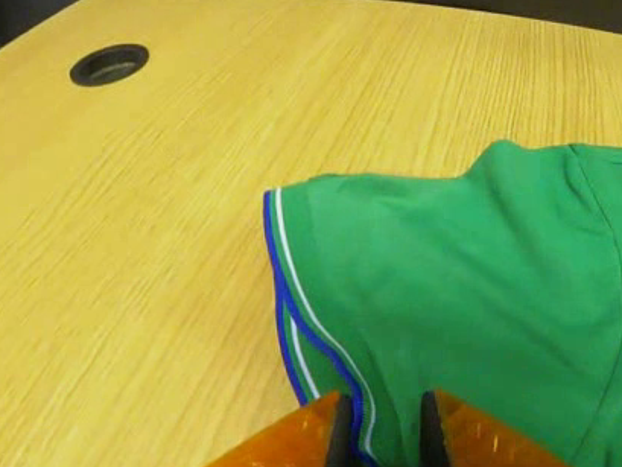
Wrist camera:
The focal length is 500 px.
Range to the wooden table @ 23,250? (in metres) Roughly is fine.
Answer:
0.20 m
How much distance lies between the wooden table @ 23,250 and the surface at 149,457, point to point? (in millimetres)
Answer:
123 mm
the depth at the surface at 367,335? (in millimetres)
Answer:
153 mm
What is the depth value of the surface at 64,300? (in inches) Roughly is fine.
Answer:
7 in
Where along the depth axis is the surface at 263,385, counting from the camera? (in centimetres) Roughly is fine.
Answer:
15 cm
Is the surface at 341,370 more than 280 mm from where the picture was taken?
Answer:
no
